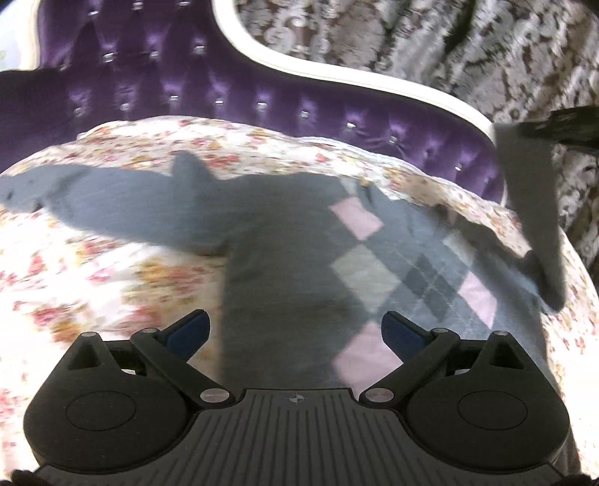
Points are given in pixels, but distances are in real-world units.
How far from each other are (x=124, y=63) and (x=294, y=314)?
1.850 feet

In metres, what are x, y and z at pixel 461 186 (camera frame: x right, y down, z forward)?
(0.392, -0.150, 0.561)

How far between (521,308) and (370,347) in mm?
241

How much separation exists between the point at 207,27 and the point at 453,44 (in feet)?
1.65

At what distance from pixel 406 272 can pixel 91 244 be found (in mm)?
294

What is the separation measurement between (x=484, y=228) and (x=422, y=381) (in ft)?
1.39

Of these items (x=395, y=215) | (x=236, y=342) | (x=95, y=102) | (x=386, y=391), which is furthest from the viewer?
(x=95, y=102)

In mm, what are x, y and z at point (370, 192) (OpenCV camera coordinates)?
(101, -77, 360)

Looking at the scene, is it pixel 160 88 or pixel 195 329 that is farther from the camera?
pixel 160 88

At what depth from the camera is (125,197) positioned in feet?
0.80

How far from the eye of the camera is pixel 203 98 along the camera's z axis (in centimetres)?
47.7

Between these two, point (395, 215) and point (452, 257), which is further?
point (395, 215)

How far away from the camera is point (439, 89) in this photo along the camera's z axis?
47.7 cm

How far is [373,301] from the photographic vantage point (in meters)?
0.22

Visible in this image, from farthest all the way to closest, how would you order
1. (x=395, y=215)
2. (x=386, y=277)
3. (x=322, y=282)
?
(x=395, y=215), (x=386, y=277), (x=322, y=282)

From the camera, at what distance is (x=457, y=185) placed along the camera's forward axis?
22.07 inches

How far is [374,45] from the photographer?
1.458 ft

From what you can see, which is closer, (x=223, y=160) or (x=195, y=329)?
(x=195, y=329)

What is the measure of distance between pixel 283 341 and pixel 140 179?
0.23 meters

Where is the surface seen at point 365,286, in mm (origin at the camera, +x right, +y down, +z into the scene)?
(59, 31, 229)

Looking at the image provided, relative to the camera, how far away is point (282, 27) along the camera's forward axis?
0.44 meters

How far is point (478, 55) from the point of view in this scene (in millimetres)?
414

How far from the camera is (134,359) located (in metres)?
0.08
